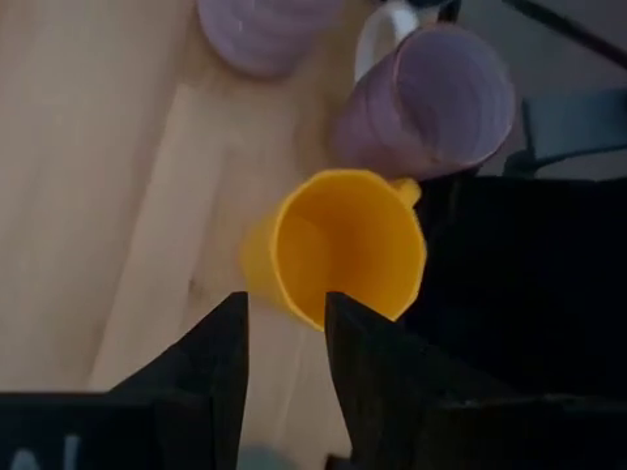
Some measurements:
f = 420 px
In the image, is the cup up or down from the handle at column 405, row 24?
Down.
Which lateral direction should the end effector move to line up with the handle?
Right.
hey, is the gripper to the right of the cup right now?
No.
